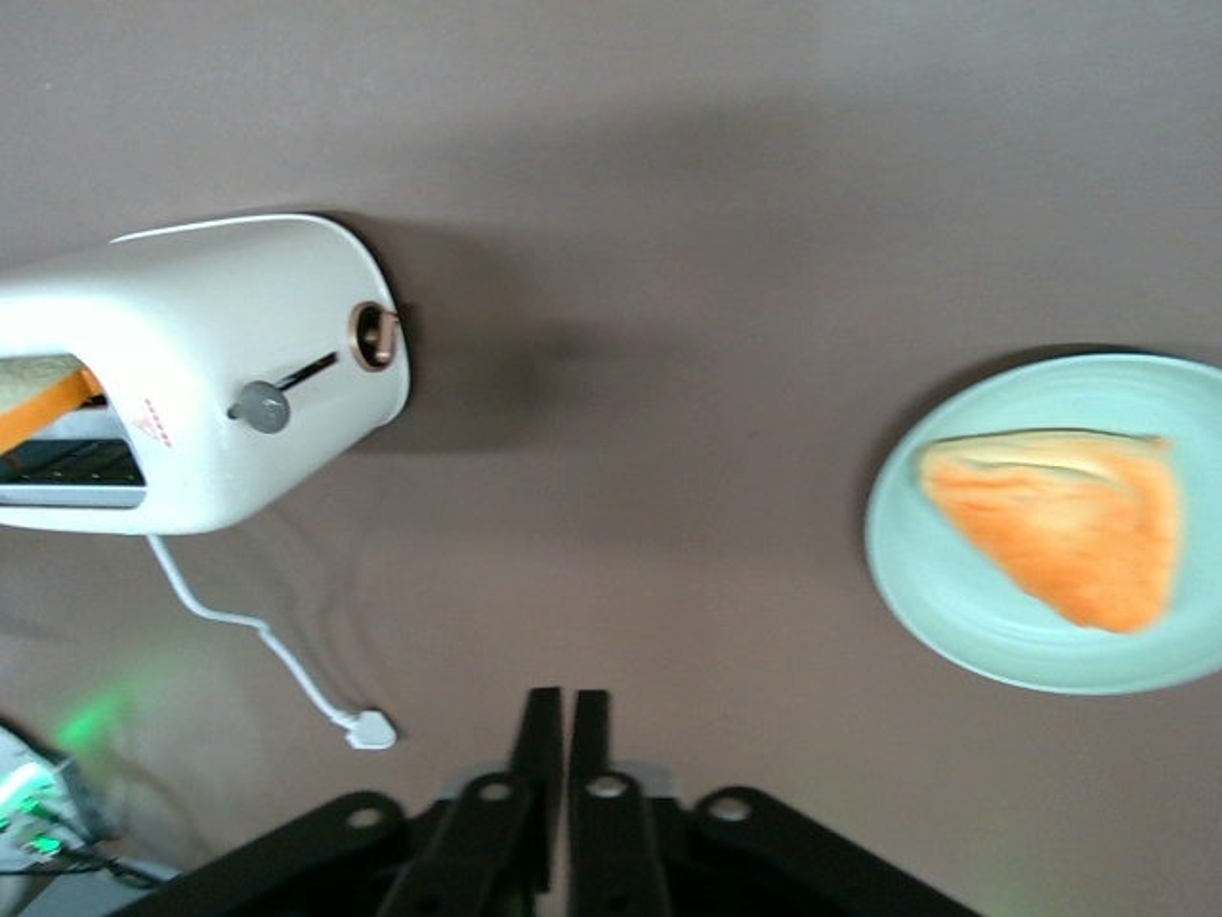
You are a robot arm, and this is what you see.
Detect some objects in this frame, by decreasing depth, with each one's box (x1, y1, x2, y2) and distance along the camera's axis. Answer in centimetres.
1. light blue plate: [865, 353, 1222, 693], 41.3 cm
2. bread slice: [918, 430, 1182, 632], 33.8 cm
3. bread slice: [0, 355, 101, 455], 32.8 cm
4. white toaster: [0, 214, 409, 535], 32.4 cm

